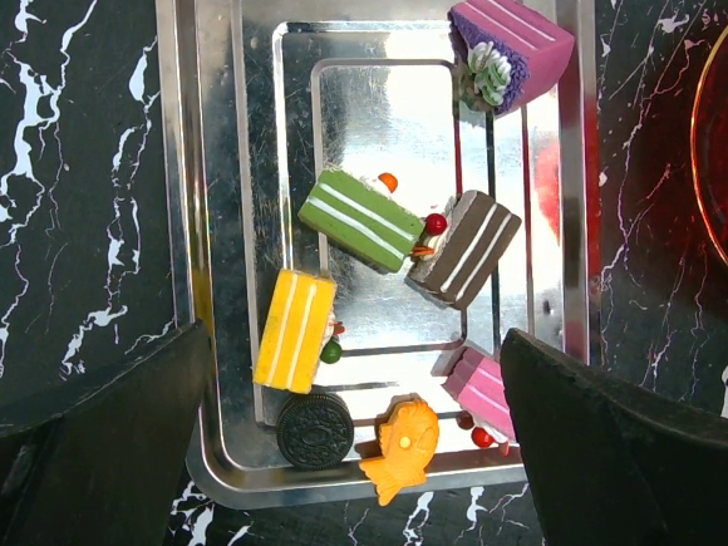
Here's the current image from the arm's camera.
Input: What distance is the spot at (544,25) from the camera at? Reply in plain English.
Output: It's roughly 26.0 centimeters from the lens.
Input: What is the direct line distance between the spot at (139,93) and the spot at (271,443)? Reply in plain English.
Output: Straight line: 22.2 centimeters.
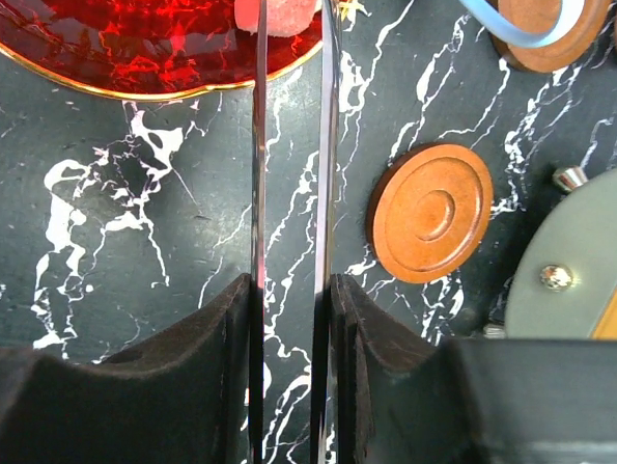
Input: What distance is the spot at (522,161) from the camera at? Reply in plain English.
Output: It's roughly 33.5 centimeters from the lens.
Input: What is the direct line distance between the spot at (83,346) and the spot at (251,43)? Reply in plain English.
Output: Straight line: 20.4 centimeters.
